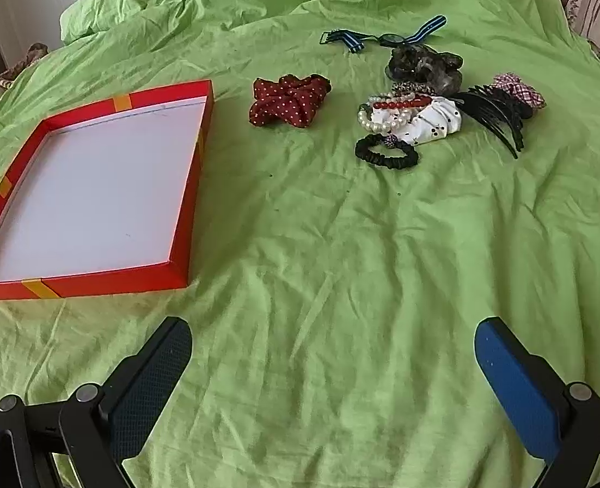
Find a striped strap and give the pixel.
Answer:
(386,40)

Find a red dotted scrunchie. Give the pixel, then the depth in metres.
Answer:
(289, 107), 0.300 metres

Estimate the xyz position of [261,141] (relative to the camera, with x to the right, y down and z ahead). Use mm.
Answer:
(-39, -98, 314)

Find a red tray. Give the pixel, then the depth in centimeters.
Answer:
(185,213), 23.5 centimeters

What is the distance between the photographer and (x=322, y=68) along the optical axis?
0.397 metres

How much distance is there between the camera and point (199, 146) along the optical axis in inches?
11.22

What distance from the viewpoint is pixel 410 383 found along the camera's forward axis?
17.1cm

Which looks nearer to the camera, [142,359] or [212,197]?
[142,359]

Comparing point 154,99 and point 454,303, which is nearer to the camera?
point 454,303

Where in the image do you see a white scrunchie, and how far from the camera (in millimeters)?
(417, 122), 297 millimeters

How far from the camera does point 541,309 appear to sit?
0.182 meters

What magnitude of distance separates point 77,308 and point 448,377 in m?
0.259

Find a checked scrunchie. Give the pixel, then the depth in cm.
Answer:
(520,87), 28.1 cm

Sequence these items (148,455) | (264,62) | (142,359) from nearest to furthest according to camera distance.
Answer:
(142,359)
(148,455)
(264,62)

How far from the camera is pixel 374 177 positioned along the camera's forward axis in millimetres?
277

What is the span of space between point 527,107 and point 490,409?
307 millimetres

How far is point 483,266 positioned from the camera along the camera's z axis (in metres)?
0.197

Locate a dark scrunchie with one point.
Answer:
(427, 64)

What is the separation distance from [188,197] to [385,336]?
0.173 m

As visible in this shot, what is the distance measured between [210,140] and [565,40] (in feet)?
2.310

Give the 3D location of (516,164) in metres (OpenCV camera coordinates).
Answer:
(0.210, -0.076, 0.271)

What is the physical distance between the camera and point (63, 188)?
0.951 ft

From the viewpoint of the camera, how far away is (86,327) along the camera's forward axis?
0.655ft
